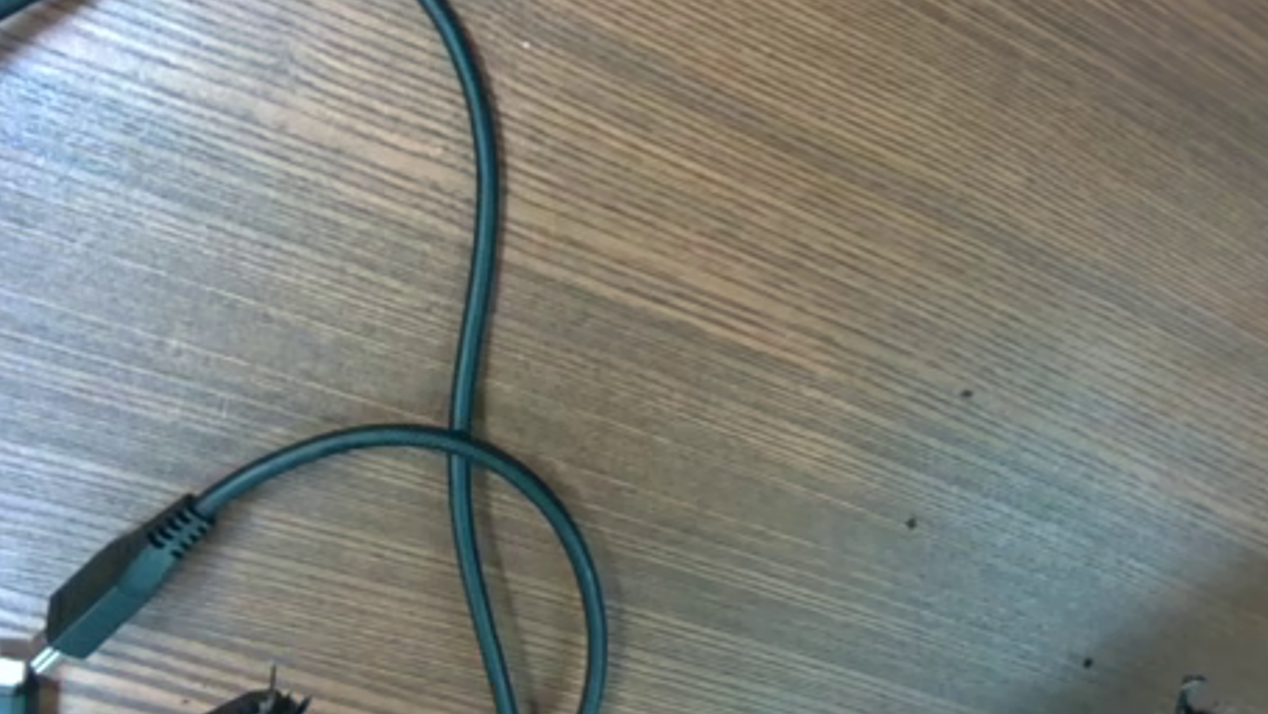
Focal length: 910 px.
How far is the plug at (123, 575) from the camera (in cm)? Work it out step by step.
Actual span ≈ 4.5 cm
Opposite edges: (45, 647), (195, 510)
Span in pixels = √((195 − 45)² + (647 − 510)²) = 203 px
Distance = focal length × actual span ÷ span in pixels = 910 × 4.5 ÷ 203 = 20.2 cm
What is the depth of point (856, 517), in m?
0.268
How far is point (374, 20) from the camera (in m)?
0.211
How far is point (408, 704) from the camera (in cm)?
24.8
